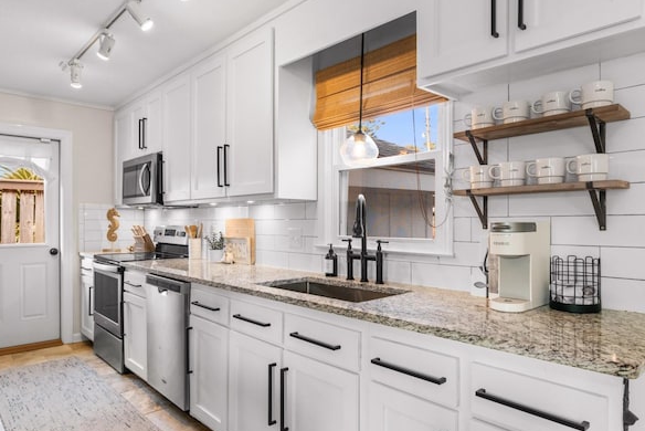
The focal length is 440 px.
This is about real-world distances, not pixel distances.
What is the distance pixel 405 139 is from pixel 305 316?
3.66ft

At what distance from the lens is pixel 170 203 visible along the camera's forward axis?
361 cm

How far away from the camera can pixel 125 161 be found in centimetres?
427

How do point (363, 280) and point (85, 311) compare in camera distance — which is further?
point (85, 311)

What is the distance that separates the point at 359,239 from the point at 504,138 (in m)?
0.98

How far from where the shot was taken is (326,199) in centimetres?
270

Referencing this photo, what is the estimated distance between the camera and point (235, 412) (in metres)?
2.21

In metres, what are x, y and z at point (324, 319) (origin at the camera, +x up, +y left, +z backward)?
(-0.41, -0.01, -1.73)

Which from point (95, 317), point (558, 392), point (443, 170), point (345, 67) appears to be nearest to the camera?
point (558, 392)

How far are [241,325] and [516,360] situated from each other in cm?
137

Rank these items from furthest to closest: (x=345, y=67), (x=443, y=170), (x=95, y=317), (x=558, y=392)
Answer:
(x=95, y=317), (x=345, y=67), (x=443, y=170), (x=558, y=392)

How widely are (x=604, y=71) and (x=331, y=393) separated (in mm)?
1546

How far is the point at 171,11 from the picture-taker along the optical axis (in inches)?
100

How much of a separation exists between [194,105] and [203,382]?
1946 mm

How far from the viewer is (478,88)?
1.87m

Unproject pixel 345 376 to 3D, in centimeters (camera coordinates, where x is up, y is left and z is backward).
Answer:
(-60, -9, -165)

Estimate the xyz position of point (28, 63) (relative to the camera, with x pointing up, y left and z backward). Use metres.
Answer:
(1.17, 2.27, -3.41)

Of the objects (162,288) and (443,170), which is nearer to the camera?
(443,170)

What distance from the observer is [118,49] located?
123 inches

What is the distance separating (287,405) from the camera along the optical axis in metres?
1.91

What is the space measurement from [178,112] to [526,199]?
2712 millimetres

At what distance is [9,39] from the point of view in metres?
2.95
